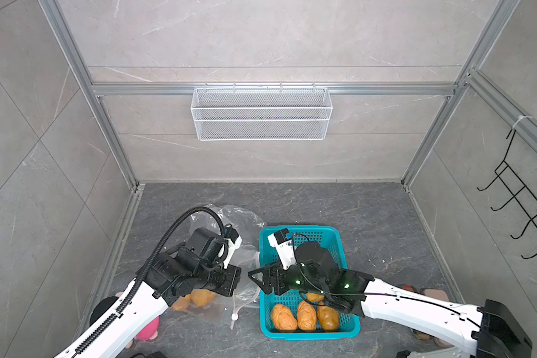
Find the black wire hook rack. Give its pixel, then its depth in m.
(508, 177), 0.788 m
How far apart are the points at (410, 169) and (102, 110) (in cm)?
121.3
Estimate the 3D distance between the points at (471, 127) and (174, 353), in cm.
114.1
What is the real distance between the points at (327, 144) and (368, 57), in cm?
33.7
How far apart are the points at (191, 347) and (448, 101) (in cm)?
113.4
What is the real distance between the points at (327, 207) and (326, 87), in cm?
45.2
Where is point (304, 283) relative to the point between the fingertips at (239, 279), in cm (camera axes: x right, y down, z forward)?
15.0, -1.2, -9.1
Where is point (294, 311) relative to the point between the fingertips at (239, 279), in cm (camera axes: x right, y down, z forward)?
15.2, 11.8, 9.7
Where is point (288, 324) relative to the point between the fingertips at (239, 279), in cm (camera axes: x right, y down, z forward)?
13.4, 14.9, 8.3
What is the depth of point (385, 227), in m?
1.09
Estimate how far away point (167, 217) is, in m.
1.11
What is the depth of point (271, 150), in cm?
114.4
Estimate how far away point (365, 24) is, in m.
0.81
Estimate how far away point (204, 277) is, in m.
0.57
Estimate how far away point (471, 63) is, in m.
0.87
